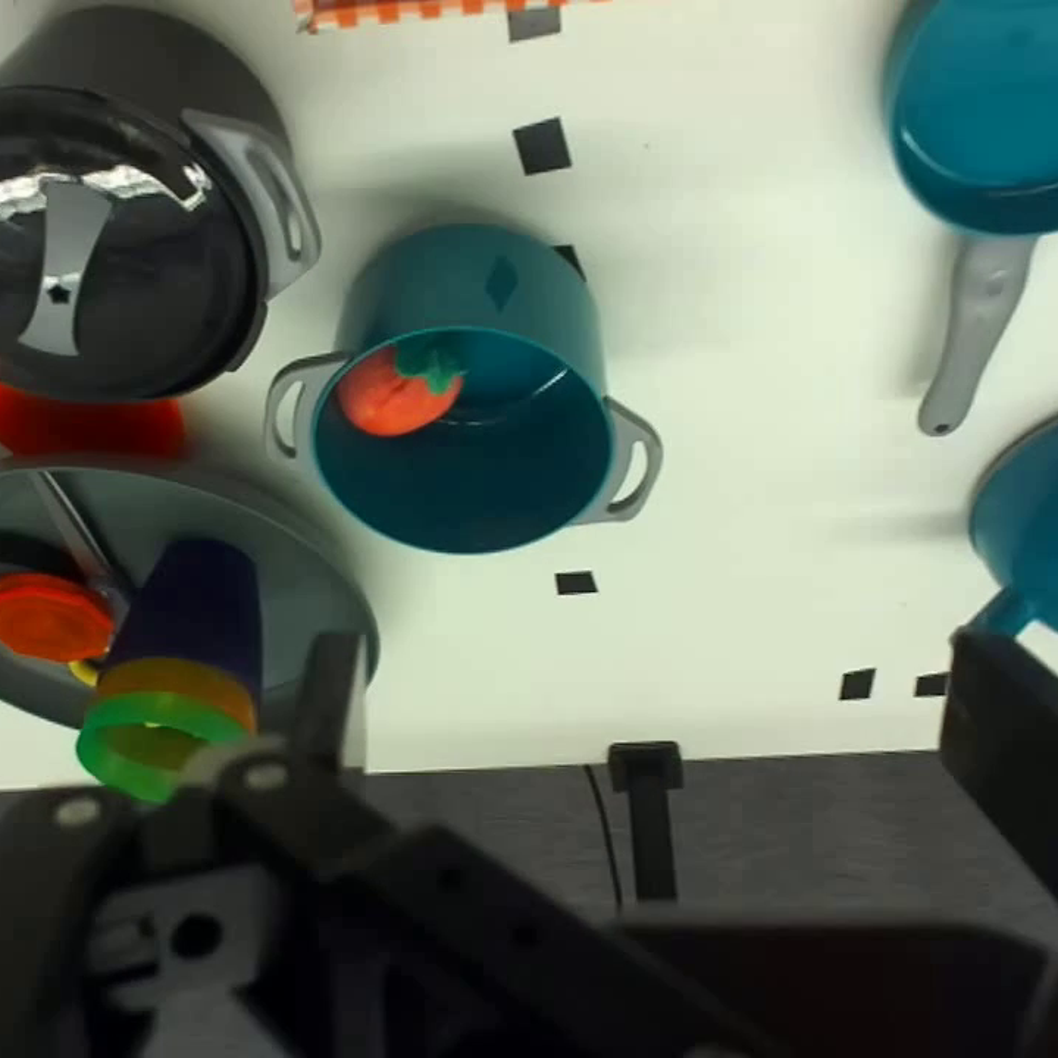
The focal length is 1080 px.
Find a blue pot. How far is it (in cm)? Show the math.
Pixel: (504, 475)
Edge pixels: (347, 298), (619, 521)
Size in pixels = √((619 - 347)² + (521 - 298)²) = 352 px
Real size ≈ 13.7 cm
Distance = focal length · real size / size in pixels = 1080 · 13.7 / 352 = 42.0 cm
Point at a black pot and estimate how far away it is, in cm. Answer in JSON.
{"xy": [93, 210], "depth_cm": 32.1}
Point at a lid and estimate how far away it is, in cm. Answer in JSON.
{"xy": [74, 266], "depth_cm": 33.5}
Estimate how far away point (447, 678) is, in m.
0.654
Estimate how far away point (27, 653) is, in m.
0.562
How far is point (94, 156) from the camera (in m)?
0.310
